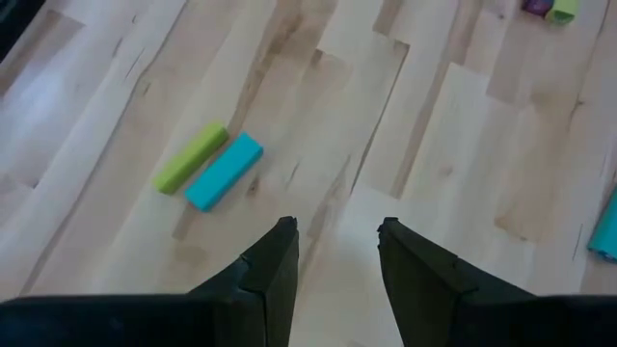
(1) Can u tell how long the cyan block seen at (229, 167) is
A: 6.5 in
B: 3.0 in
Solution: B
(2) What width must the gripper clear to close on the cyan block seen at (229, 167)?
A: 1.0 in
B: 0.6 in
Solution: A
